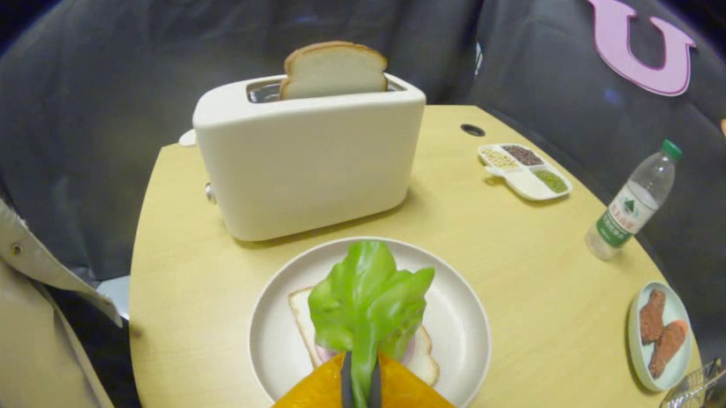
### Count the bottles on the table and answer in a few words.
One bottle

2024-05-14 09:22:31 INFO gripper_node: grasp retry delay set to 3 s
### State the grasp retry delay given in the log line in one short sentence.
The grasp retry delay is 3 s.

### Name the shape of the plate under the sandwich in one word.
Round

### how much farther is the round wooden table at 536,270 compared to the round white plate at 457,315
Use inches.
About 2.7 inches.

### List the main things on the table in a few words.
Toaster, bread, lettuce, plate, bottle, divided dish, bowl

### Has the white toaster at 306,156 got more than 15 inches of space between it and the camera? Reply YES or NO.
NO.

